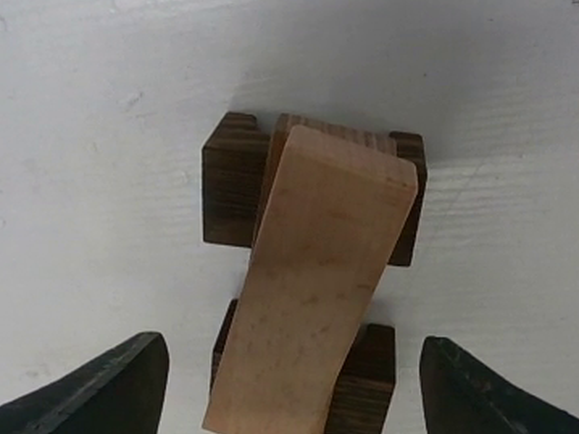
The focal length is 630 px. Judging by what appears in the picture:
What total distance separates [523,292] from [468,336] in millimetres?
25

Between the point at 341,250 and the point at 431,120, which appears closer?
the point at 341,250

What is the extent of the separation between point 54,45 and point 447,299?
0.148m

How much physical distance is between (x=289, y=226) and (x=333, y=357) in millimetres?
38

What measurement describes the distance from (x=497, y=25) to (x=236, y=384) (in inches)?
4.73

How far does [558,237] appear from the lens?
0.199 meters

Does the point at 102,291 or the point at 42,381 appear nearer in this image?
the point at 102,291

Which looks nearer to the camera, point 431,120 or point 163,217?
point 431,120

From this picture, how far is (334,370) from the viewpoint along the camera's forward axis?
0.521ft

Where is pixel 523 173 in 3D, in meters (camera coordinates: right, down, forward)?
(0.071, -0.013, 0.191)

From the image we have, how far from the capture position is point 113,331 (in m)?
0.239

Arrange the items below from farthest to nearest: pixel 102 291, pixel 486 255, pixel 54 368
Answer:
pixel 54 368, pixel 102 291, pixel 486 255

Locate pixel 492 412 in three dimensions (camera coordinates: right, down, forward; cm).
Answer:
(3.1, 2.9, 9.1)

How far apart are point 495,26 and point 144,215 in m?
0.124

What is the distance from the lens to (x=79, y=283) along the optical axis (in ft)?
0.757

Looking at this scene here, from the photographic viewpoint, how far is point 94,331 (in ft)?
0.789

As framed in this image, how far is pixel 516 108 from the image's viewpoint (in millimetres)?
183

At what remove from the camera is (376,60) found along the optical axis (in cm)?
18.2

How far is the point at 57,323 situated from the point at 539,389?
184 millimetres

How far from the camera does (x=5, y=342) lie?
0.816 ft

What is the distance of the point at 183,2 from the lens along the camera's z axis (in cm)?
18.3

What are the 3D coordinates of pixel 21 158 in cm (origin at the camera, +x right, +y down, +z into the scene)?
(-8.7, -1.8, 21.1)

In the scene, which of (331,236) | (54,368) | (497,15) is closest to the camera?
(331,236)
